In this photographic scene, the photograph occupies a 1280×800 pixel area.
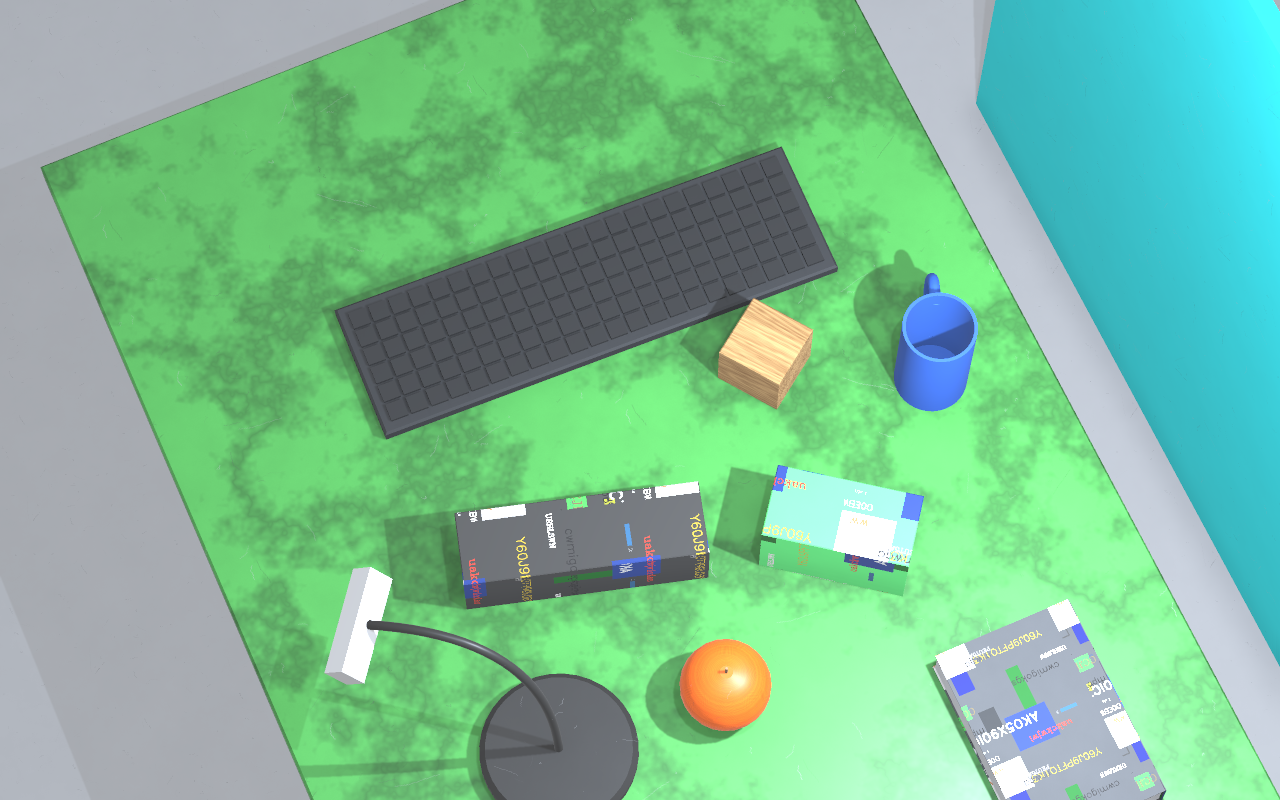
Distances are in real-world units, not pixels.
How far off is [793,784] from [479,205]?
0.611m

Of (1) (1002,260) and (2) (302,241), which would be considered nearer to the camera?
(2) (302,241)

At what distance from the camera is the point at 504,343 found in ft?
10.601

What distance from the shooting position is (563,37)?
11.042 feet

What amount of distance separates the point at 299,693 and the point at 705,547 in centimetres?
37.2

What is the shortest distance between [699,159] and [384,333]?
33.5 centimetres

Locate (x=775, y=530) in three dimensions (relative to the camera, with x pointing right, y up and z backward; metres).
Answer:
(0.116, -0.111, -3.099)

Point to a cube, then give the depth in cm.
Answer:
(765, 353), 318.0 cm

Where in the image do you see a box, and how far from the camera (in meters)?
(582, 545), 3.108 meters

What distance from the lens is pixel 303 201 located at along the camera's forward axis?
3.302m

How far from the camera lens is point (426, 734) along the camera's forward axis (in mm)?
3113

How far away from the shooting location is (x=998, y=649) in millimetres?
3110

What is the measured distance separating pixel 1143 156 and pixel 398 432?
2.910 ft

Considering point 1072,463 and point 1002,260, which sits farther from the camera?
point 1002,260

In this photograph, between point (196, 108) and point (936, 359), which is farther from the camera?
point (196, 108)

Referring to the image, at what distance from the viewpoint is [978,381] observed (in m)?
3.236

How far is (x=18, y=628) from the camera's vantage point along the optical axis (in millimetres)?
3910

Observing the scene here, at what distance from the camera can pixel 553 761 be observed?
308.5cm

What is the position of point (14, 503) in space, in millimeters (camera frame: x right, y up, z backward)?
(-682, -113, -3964)
